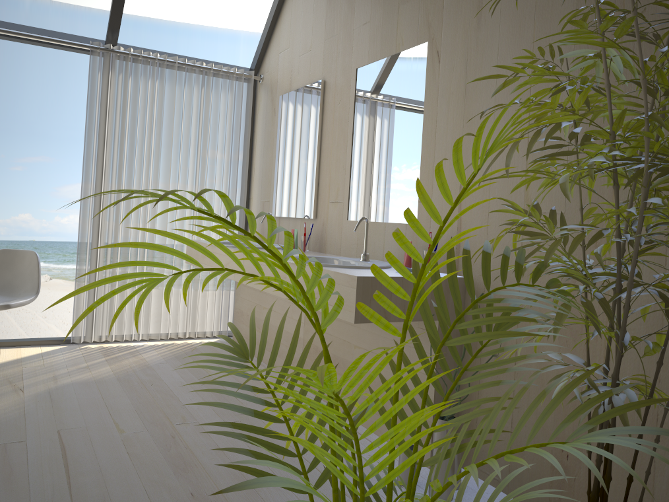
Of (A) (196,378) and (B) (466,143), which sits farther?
(A) (196,378)

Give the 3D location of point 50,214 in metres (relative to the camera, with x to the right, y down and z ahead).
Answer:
(-6.43, -0.83, 13.20)

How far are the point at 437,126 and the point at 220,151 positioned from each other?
228cm

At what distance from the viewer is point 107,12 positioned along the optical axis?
1329 cm

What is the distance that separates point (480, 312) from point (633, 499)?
4.14 feet

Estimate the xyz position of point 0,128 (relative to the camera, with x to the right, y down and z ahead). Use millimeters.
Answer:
(-7295, -2672, 12621)

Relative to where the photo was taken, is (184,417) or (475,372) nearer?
(475,372)

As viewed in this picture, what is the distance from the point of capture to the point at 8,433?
98.5 inches

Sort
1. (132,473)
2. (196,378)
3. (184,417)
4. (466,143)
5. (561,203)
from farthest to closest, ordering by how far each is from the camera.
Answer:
(196,378)
(184,417)
(466,143)
(132,473)
(561,203)

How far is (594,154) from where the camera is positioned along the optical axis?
1194 mm

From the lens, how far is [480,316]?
236cm

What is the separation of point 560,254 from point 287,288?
1.39m

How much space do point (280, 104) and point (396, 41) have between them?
4.63ft

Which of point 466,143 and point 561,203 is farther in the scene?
point 466,143

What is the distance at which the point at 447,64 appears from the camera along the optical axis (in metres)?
2.57

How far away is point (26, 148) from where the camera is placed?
42.3 feet

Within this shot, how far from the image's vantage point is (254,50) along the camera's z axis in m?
14.2

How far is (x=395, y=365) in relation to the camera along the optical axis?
1.02 meters

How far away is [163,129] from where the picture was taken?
4.25 meters

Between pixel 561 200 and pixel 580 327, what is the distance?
435 millimetres

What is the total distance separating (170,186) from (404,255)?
7.18 feet

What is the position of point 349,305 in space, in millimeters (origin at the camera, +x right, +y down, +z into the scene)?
(56, 204, 2219)

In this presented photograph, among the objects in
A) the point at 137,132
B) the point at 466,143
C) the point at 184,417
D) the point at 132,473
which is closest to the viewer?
the point at 132,473
